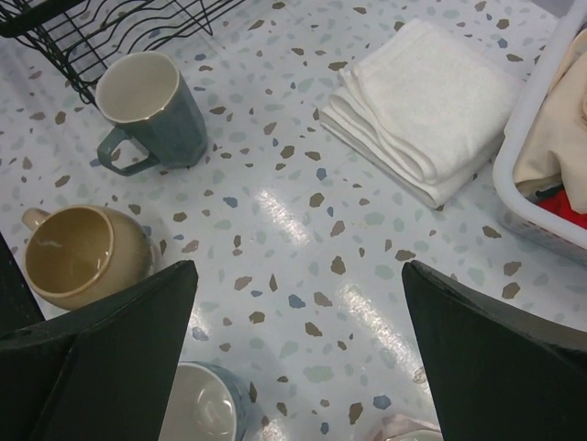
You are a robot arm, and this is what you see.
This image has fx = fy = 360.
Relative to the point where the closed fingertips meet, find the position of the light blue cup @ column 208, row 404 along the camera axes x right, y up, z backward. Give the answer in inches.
-3.3, -5.7, -7.0
